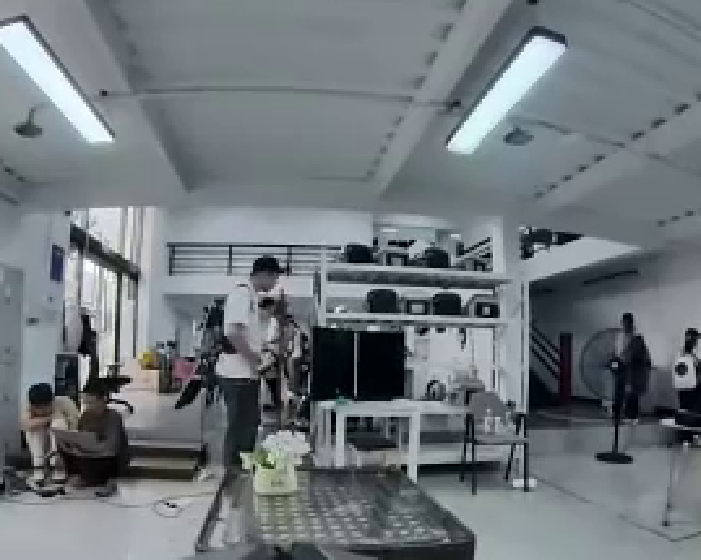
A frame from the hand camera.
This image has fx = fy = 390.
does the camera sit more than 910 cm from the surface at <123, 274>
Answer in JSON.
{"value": false}
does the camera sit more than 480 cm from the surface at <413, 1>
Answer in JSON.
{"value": false}
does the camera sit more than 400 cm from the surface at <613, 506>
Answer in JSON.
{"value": false}
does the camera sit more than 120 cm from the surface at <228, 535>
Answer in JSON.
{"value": false}
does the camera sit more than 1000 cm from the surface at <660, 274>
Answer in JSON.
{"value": false}
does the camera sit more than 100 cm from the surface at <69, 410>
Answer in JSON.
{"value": true}
